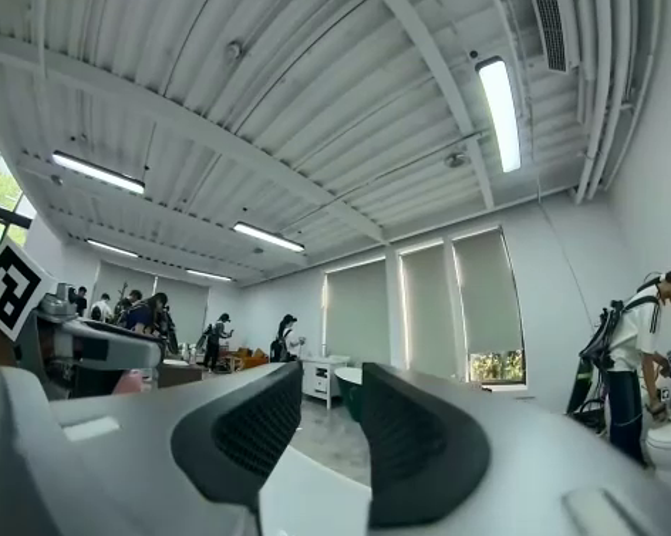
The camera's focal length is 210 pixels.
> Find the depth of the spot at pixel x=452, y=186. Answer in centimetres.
242.7 cm.
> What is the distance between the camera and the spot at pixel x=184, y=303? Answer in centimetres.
441.4 cm.
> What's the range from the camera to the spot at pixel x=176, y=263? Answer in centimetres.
416.2 cm.
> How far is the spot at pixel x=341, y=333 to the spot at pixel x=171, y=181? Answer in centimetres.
371.7 cm.
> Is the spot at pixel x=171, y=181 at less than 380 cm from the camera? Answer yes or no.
Yes.
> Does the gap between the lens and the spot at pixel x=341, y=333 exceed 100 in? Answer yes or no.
Yes.
